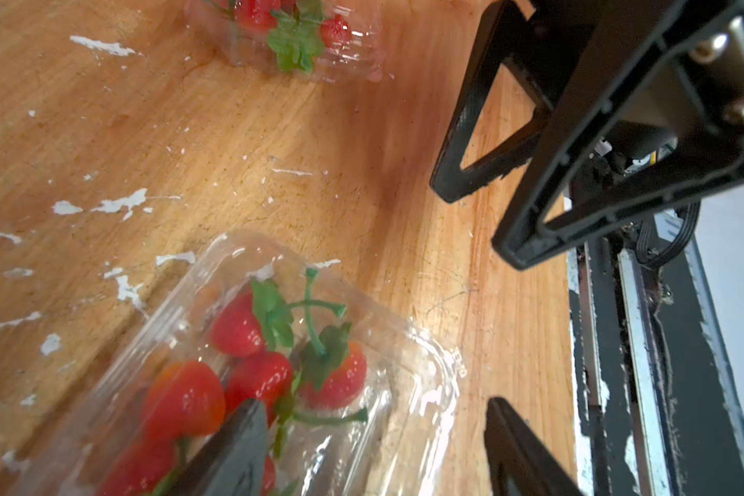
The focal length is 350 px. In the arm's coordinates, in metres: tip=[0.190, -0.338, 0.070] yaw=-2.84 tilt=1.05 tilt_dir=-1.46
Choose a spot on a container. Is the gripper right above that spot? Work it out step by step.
Container: pixel (364, 468)
Spot straight below the gripper: (331, 424)
Error right in the image ≈ 0.014 m
Error up in the image ≈ -0.014 m
Image right, in the arm's axes = (cos(yaw), sin(yaw)) = (cos(-2.84), sin(-2.84)) = (-0.955, -0.297)
Image up, in the arm's axes = (-sin(yaw), cos(yaw)) = (0.297, -0.955)
Move = error right × image right + error up × image up = 0.014 × (-0.955, -0.297) + (-0.014) × (0.297, -0.955) = (-0.018, 0.009) m
Goal = tip + move = (0.190, -0.338) + (-0.018, 0.009) = (0.172, -0.329) m
Distance to move = √((-0.018)² + 0.009²) = 0.02012 m
Lined up (within 0.02 m)? 0.02012 ≥ 0.02, so no
